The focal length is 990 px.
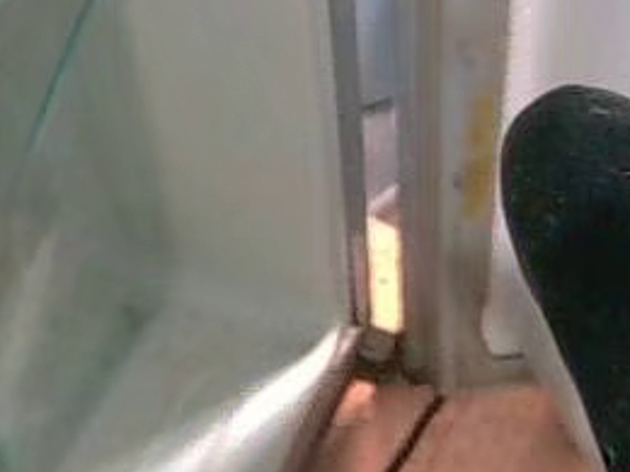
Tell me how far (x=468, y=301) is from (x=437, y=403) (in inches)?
3.29

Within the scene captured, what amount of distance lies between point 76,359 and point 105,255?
0.05 meters

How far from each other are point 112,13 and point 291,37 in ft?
0.21

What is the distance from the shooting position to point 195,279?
0.45 meters

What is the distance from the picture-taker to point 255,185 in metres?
0.40

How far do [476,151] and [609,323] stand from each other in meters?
0.26

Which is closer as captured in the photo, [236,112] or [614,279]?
[614,279]

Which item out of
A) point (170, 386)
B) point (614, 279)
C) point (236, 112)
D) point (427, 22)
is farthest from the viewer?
point (170, 386)

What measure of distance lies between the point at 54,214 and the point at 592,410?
28.9 centimetres

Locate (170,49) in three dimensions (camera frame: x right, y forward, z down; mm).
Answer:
(-52, 349, -67)

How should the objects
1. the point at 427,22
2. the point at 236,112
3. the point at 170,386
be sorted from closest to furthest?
the point at 427,22 < the point at 236,112 < the point at 170,386

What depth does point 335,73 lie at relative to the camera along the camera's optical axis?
335 mm

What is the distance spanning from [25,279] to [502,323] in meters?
0.19

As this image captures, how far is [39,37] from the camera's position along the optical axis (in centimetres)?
30.4

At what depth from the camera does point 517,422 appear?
18.67 inches

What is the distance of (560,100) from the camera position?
101mm

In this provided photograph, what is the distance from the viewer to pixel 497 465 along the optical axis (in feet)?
1.52

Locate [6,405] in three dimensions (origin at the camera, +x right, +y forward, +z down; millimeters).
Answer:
(-119, 375, 65)

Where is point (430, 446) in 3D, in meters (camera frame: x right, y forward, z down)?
(0.049, 0.471, 0.093)

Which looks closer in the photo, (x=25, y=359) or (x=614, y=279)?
(x=614, y=279)

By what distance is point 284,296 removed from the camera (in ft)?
1.46

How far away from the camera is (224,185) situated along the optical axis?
1.318 feet
